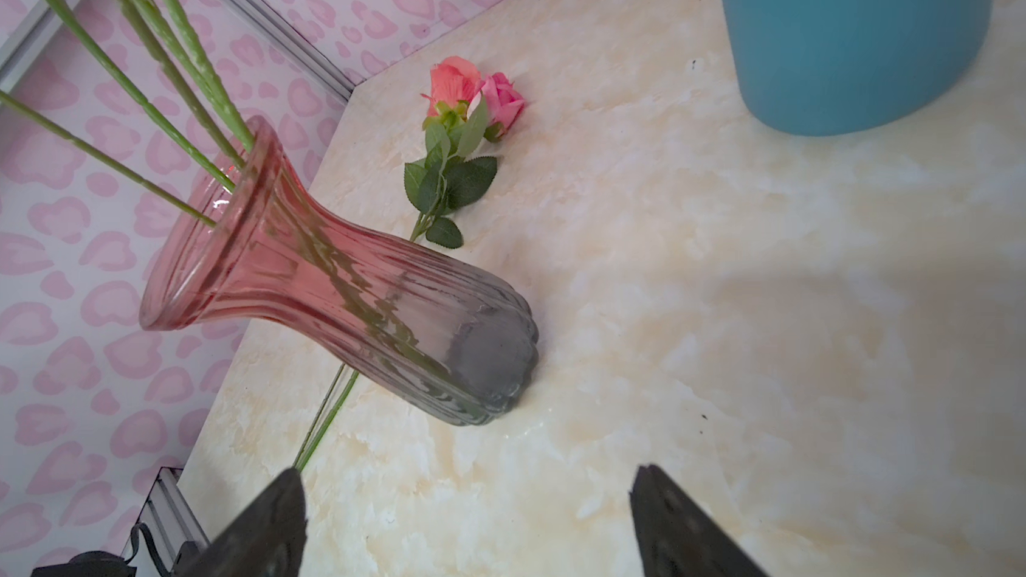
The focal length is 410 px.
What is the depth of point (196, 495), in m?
0.548
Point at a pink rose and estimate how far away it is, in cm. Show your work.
Position in the image: (504, 99)
Opposite edges: (483, 82), (515, 120)
Size in pixels = sqrt((515 - 483)^2 + (120 - 82)^2) = 50 px
Real size: about 4.6 cm
Distance from the camera = focal length * real size / size in pixels = 410 * 4.6 / 50 = 37.7 cm
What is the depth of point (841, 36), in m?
0.178
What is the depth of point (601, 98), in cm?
35.6
